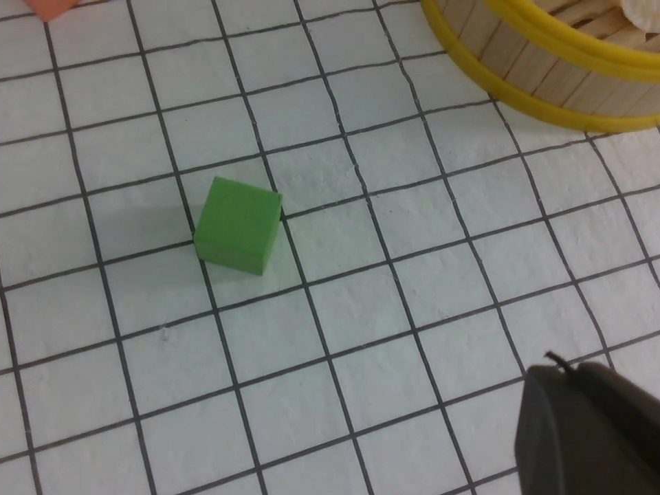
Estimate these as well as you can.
1. Before I pick it up, is the green foam cube @ 238,225 wider than 51 millimetres?
Options: Yes | No
No
